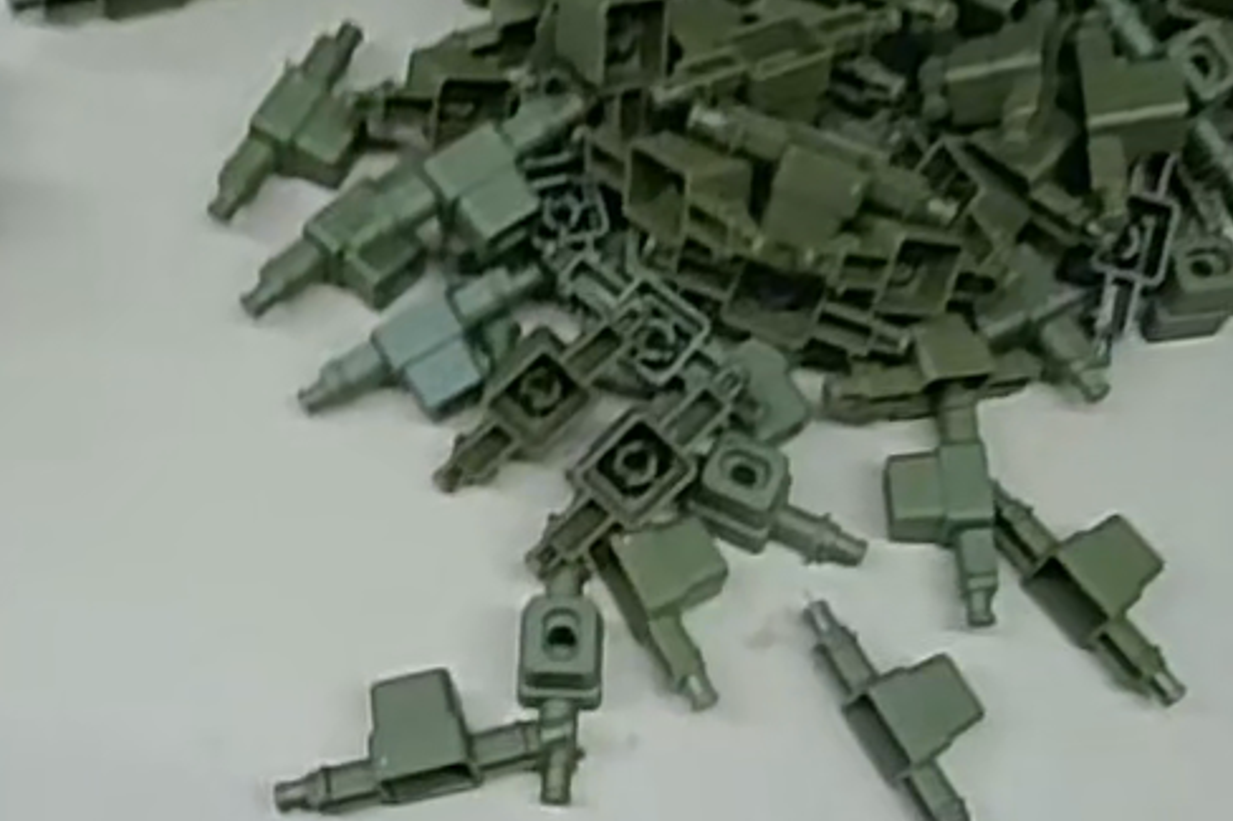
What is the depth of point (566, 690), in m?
0.34
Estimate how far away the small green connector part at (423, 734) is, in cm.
34.3
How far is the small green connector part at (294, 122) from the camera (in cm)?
39.9
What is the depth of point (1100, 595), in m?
0.36
